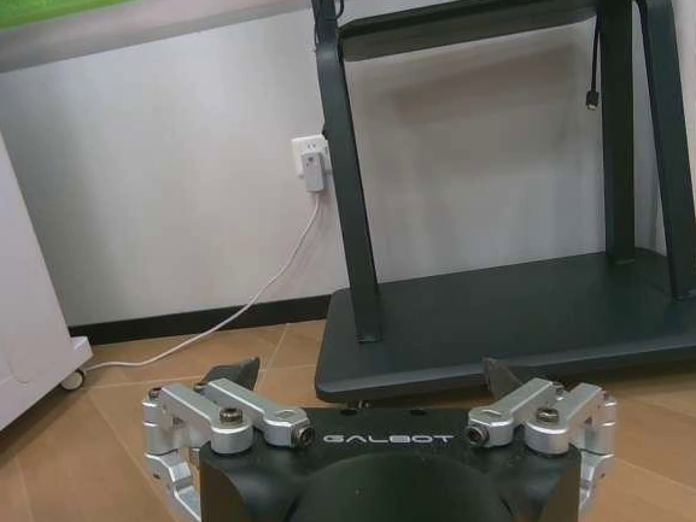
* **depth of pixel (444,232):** 1082 millimetres
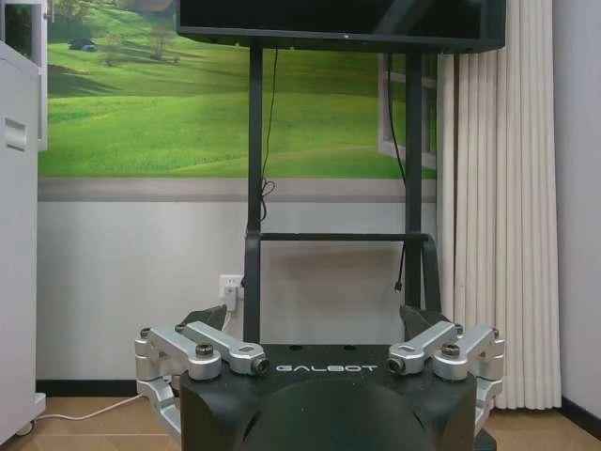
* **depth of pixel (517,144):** 1166 millimetres
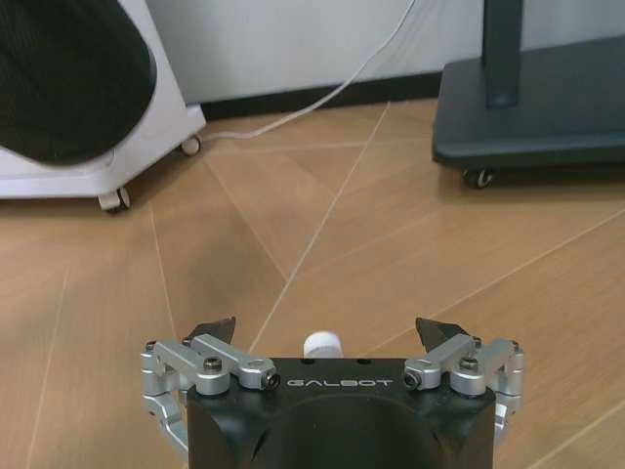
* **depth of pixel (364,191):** 597 millimetres
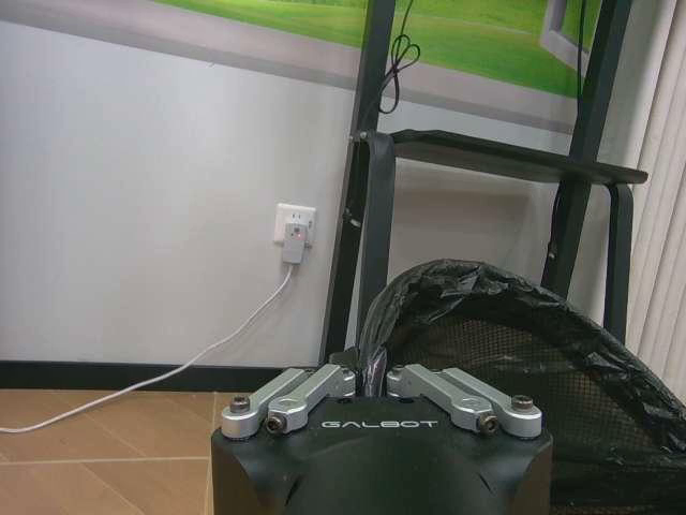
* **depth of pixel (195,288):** 893 millimetres
